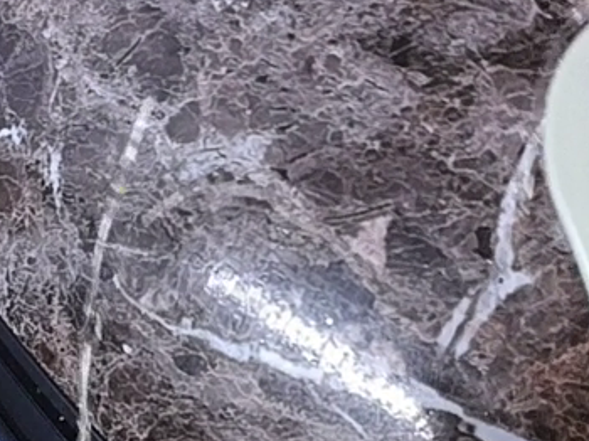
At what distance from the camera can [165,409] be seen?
0.200 meters

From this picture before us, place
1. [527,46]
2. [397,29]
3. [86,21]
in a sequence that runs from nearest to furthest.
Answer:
1. [527,46]
2. [397,29]
3. [86,21]

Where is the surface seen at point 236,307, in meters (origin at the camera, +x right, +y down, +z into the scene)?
(-0.019, 0.029, 0.188)

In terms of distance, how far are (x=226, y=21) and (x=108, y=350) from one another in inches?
5.30

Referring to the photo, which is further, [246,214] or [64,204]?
[64,204]

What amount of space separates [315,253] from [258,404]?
0.174 ft

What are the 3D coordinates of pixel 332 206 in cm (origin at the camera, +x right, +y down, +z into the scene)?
(1.1, -0.4, 17.3)

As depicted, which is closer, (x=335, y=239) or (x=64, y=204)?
(x=335, y=239)

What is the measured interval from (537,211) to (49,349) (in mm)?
205

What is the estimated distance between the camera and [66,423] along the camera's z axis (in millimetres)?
228

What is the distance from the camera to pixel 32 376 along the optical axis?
0.797 feet

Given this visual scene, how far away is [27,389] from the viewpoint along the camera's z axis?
24.5 centimetres

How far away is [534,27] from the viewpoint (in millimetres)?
146

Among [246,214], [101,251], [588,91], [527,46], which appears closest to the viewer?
[588,91]

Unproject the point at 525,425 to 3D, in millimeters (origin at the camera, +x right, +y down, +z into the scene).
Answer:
(62, 53, 138)

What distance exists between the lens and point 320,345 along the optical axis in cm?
17.1

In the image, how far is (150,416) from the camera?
0.667 feet

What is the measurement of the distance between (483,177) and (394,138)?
29 millimetres

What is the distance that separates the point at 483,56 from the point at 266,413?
12.7 centimetres

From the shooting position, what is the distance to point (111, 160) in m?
0.224

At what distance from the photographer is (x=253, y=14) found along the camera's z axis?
19.4 cm

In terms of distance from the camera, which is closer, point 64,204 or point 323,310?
point 323,310

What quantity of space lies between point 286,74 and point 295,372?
0.313ft
